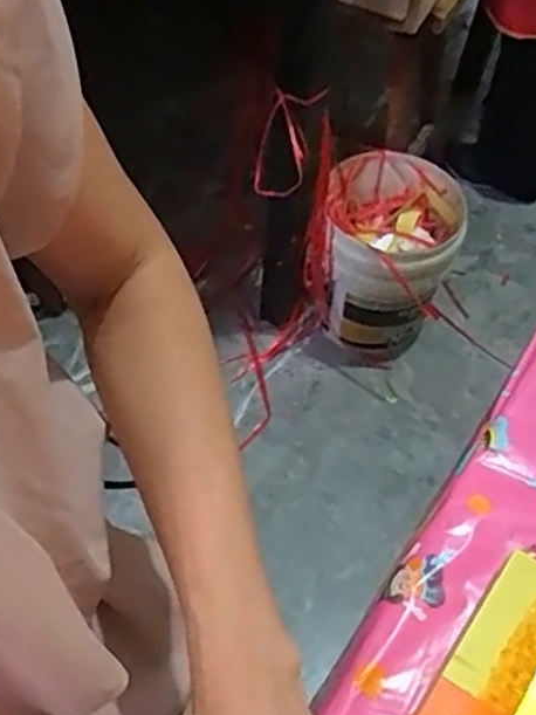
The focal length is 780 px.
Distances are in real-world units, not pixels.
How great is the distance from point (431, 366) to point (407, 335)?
0.241 ft

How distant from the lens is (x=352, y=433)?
54.25 inches

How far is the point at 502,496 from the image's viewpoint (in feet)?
1.498

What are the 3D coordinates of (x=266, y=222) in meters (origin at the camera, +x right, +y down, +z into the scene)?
(-0.002, -0.230, 1.380)

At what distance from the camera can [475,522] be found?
0.448 metres

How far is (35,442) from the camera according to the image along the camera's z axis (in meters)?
0.318

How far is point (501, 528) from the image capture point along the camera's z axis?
0.445 m

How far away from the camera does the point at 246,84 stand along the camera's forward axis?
50.34 inches

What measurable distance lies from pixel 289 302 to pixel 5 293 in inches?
46.99

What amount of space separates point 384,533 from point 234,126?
0.711m

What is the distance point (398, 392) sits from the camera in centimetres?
142.7

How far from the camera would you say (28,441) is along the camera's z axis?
12.41 inches

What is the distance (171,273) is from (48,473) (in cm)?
12.3

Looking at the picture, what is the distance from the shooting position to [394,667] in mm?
393

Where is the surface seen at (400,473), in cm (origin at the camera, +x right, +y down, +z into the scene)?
(22.7, 19.9, 131.7)

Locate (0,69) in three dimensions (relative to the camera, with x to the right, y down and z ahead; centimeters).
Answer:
(-7.7, -8.2, 23.4)

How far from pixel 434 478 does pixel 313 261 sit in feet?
1.380
